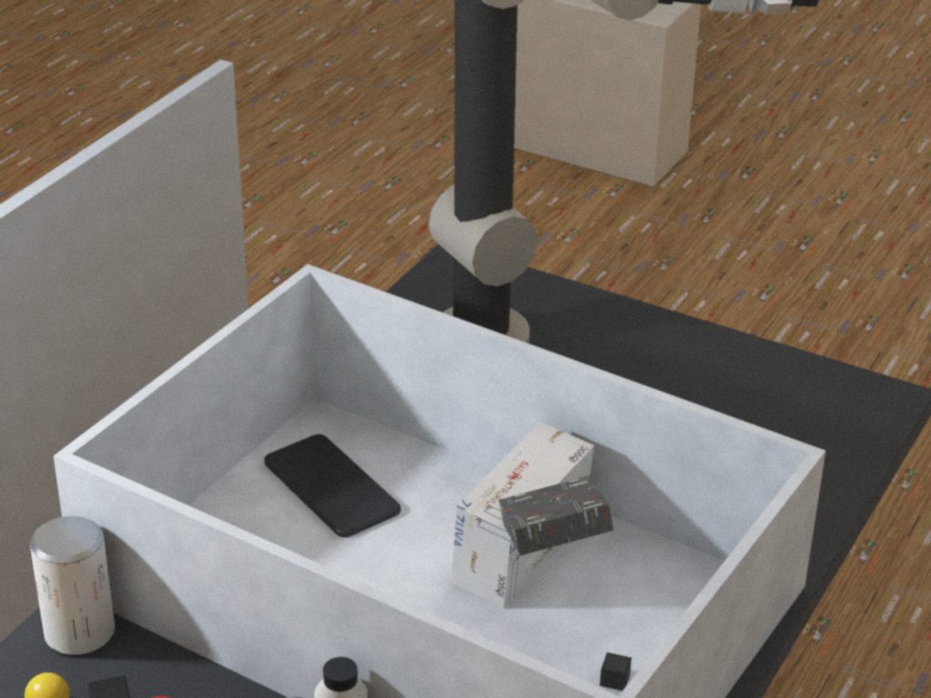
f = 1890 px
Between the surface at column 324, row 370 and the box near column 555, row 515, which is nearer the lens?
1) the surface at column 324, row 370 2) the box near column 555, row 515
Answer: 2
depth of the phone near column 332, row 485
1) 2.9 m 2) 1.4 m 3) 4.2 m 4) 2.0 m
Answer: 4
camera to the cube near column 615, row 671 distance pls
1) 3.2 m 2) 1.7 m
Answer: 2
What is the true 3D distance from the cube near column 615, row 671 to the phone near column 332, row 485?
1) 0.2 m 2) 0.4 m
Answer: 2
